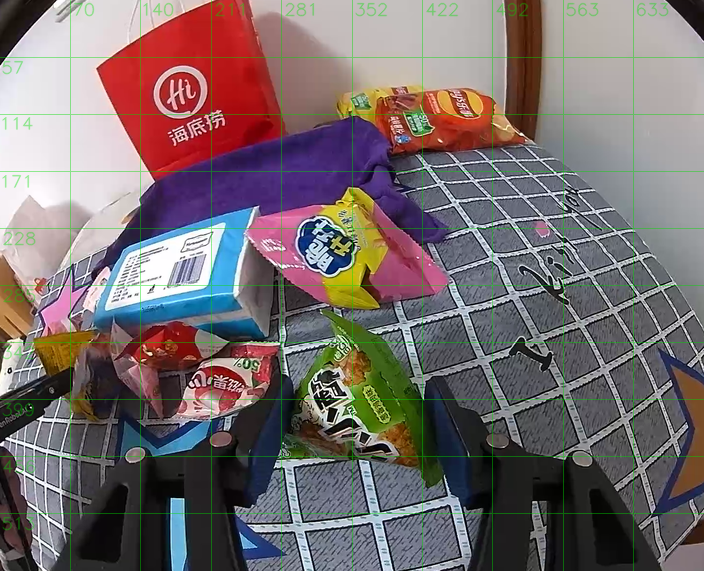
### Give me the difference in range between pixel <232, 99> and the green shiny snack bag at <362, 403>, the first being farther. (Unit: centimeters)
Roughly 24.4 cm

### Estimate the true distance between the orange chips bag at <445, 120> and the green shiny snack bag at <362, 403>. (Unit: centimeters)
Roughly 36.3 cm

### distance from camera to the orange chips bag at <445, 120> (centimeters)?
Roughly 32.8 cm

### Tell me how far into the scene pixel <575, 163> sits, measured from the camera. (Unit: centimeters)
Roughly 41.1 cm

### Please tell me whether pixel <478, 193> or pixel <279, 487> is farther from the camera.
Pixel <478, 193>

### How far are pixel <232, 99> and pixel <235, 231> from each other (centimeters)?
Roughly 26.7 cm

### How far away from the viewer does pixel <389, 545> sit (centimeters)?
Roughly 11.1 cm

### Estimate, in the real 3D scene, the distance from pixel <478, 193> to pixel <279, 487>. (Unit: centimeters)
Roughly 30.4 cm

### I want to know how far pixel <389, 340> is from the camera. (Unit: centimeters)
Roughly 19.2 cm

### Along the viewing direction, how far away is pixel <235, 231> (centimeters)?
Roughly 20.4 cm

